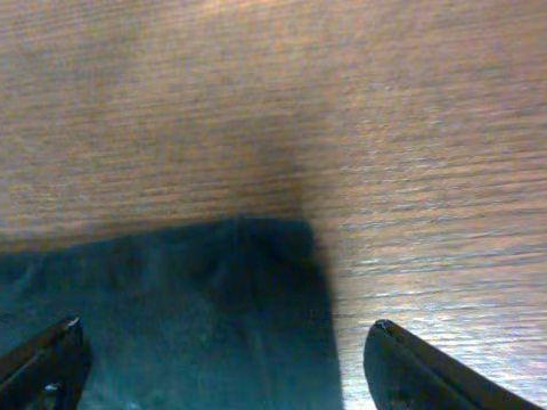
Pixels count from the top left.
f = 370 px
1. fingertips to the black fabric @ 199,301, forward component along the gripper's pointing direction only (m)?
0.026
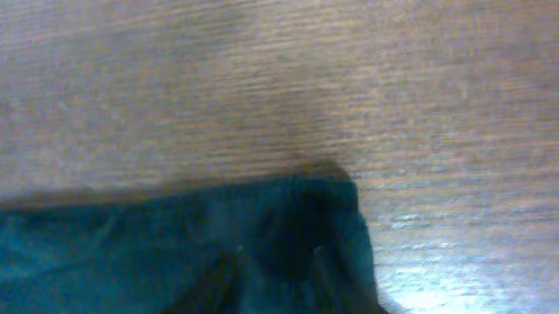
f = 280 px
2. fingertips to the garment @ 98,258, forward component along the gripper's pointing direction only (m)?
0.014
